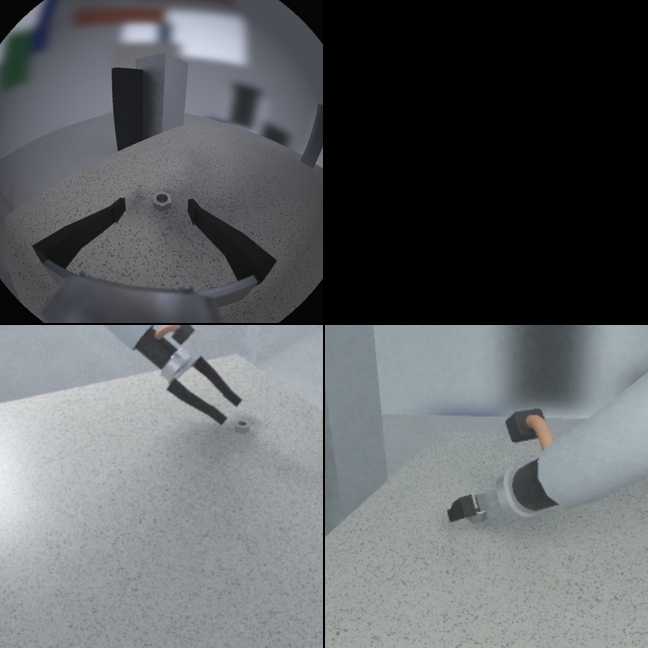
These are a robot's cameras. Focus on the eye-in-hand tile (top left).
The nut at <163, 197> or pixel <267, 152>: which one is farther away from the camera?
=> The farther one is pixel <267, 152>.
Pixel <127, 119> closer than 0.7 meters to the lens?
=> Nope
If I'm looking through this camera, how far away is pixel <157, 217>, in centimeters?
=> Depth: 16.0 centimeters.
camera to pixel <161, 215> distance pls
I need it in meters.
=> Estimated at 0.163 meters.
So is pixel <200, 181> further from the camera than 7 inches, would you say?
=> Yep
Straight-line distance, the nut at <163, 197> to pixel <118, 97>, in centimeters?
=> Close to 135.2 centimeters.
